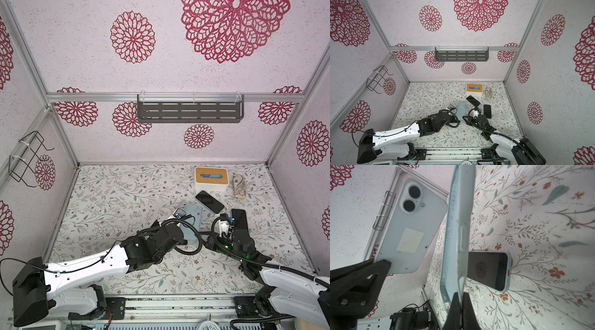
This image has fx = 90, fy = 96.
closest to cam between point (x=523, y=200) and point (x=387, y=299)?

point (x=523, y=200)

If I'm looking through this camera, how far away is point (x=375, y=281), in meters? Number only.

0.138

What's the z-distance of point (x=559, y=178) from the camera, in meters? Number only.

0.148

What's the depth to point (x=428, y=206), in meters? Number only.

0.137

